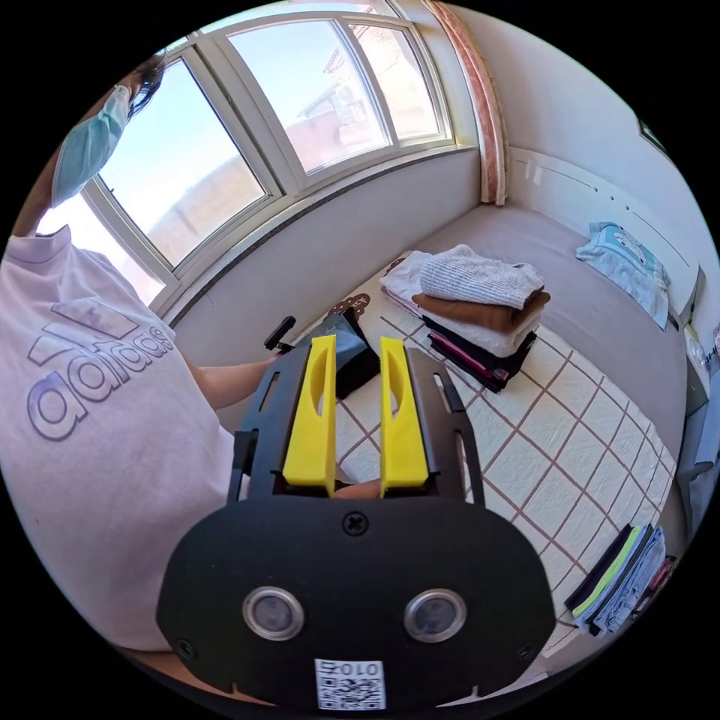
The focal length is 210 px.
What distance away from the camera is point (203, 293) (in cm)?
89.7

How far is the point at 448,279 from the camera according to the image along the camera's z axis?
2.285 feet

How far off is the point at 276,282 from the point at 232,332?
0.396 metres

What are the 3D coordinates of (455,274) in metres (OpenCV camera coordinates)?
(0.343, -0.346, 0.678)

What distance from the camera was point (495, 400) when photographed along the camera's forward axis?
0.812m

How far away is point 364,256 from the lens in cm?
133.9

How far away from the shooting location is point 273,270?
3.487ft

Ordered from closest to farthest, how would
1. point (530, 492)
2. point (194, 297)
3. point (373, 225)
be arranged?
point (530, 492), point (194, 297), point (373, 225)

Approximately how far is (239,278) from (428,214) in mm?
1502

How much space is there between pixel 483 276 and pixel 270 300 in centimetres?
111.2

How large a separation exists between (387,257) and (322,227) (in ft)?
1.871

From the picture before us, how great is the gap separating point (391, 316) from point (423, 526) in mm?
1254

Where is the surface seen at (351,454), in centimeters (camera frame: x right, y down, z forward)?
(-4.6, 37.9, 89.1)

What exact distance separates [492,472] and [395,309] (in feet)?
3.309

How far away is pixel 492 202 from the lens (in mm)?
1513

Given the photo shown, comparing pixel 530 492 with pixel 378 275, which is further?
pixel 378 275

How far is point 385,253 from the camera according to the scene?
141.1cm

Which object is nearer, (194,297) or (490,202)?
(194,297)

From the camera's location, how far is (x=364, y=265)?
138.3 centimetres

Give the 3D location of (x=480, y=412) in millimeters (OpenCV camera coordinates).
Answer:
(513, 186, 813)

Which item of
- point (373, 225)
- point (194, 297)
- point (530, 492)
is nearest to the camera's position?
point (530, 492)

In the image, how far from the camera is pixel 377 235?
1.295 meters

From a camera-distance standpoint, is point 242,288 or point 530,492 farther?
point 242,288
